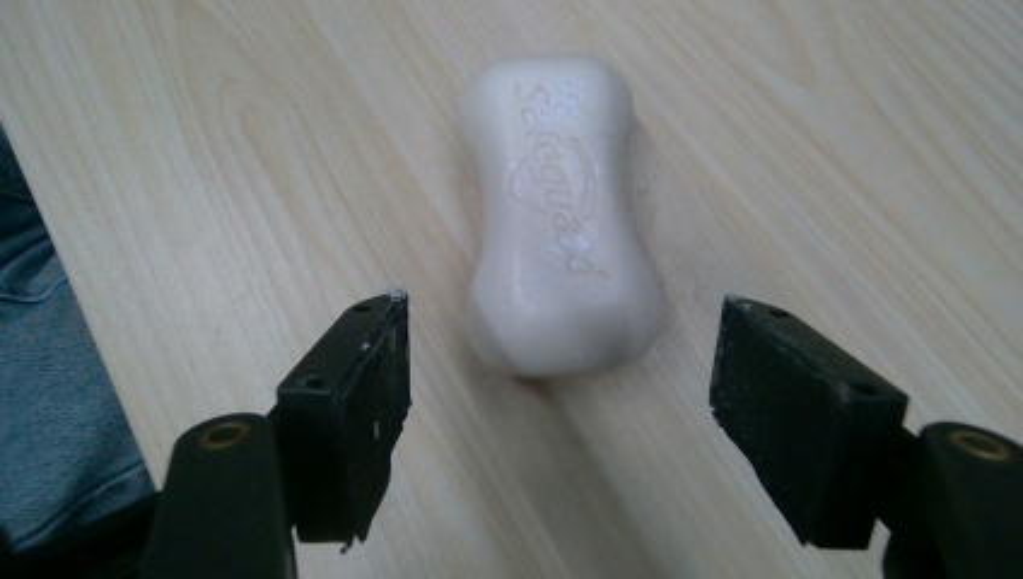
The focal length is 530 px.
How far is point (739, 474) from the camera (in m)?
0.15
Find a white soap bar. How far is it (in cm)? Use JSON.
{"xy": [565, 302], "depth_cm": 13.3}
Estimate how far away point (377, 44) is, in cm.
18.1
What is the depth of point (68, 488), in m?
0.23
